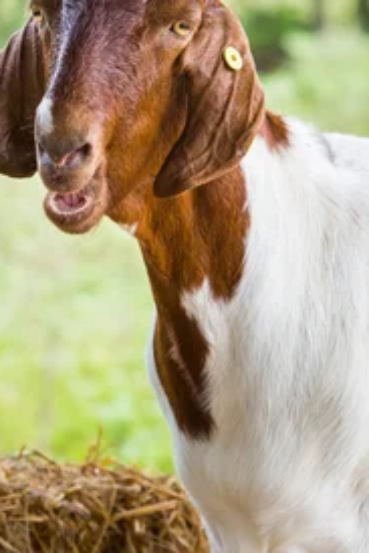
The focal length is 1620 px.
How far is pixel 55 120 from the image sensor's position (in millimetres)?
2442

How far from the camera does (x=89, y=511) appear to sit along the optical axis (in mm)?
3775

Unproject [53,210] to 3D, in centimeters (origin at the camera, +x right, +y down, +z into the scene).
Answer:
(-20, -10, 248)

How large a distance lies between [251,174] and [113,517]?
1.17 meters

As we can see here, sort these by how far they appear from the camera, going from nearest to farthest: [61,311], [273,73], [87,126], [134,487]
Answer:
1. [87,126]
2. [134,487]
3. [61,311]
4. [273,73]

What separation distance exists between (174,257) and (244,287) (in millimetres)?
152

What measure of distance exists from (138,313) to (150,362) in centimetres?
587

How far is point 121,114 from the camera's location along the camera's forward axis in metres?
2.53

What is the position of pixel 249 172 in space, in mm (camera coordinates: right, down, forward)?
(116, -187, 2939)

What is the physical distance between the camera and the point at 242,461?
9.74ft

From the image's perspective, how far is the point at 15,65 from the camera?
2814 millimetres

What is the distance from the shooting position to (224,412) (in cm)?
298

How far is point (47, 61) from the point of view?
2.65 metres

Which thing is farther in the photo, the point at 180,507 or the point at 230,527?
the point at 180,507

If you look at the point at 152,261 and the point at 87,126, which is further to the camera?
the point at 152,261

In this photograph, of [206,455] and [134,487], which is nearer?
[206,455]

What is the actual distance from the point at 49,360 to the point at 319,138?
5.07m

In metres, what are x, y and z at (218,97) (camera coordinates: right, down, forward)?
(0.05, -0.28, 2.61)

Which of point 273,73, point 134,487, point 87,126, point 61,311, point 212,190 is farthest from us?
point 273,73

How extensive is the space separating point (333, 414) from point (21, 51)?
33.9 inches

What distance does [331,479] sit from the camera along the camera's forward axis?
2.97 meters

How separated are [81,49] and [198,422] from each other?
82 centimetres

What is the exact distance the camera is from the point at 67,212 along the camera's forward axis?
97.6 inches
